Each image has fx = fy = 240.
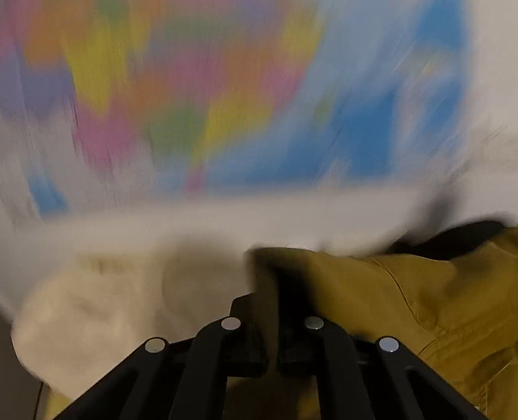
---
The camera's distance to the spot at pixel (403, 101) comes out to 10.1 inches.
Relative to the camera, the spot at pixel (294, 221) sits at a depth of 13.7 inches.
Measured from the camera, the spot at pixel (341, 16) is 8.0 inches away.
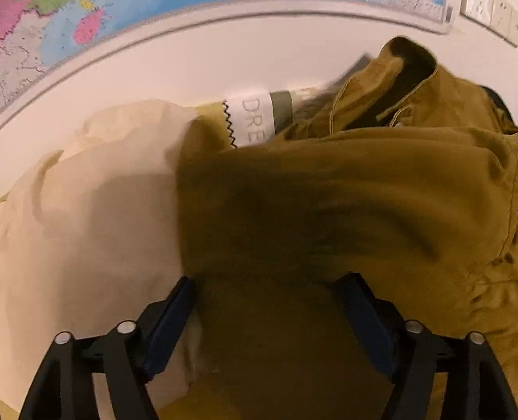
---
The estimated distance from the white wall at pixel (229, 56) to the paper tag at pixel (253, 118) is 2.7 inches.
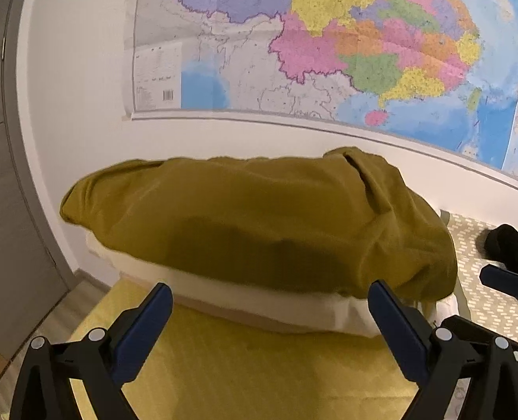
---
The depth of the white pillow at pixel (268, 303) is 7.1 inches.
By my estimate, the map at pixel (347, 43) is 11.0 inches from the camera.
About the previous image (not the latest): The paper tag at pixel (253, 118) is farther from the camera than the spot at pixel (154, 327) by 6.3 inches.
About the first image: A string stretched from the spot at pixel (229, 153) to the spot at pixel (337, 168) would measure 5.7 inches.
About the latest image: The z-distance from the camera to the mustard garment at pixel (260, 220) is 7.4 inches.
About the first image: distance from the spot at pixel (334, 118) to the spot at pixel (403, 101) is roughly 4.1 inches
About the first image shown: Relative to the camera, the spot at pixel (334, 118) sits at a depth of 10.9 inches.
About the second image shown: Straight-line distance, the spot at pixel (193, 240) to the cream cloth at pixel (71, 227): 3.0 inches.
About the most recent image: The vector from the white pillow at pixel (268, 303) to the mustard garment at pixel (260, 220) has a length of 2.6 inches.
